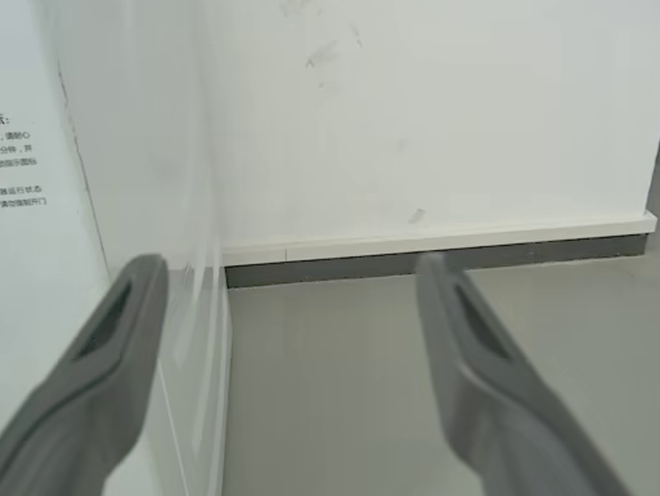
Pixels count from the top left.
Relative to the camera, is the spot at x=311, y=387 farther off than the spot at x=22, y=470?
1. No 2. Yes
2. Yes
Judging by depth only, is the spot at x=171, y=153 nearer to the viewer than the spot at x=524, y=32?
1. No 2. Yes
2. Yes
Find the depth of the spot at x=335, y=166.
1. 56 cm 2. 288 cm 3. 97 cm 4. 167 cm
3. 97 cm
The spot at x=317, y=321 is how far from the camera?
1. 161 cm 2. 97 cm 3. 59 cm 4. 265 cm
2. 97 cm
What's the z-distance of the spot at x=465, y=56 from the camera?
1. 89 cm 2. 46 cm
1. 89 cm
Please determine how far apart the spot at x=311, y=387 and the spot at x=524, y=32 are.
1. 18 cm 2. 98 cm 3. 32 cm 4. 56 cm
4. 56 cm
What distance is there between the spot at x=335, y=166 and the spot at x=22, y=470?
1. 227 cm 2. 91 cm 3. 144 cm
2. 91 cm
